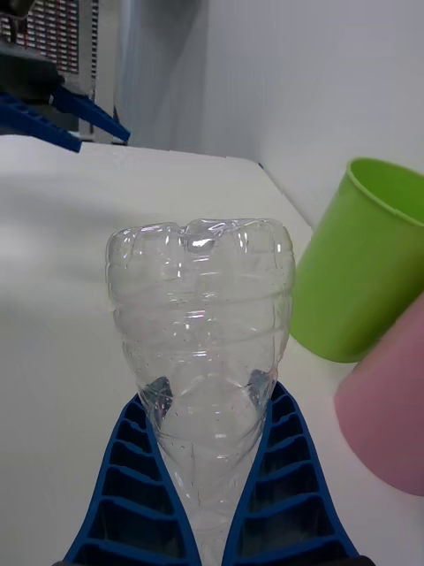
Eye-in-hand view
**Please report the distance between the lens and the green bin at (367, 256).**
around 14.4 inches

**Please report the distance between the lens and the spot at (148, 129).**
around 76.9 inches

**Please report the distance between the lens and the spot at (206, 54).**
around 47.5 inches

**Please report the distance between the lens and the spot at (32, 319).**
around 15.9 inches

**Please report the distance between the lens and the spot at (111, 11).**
around 48.0 inches

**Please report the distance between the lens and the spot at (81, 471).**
around 12.0 inches

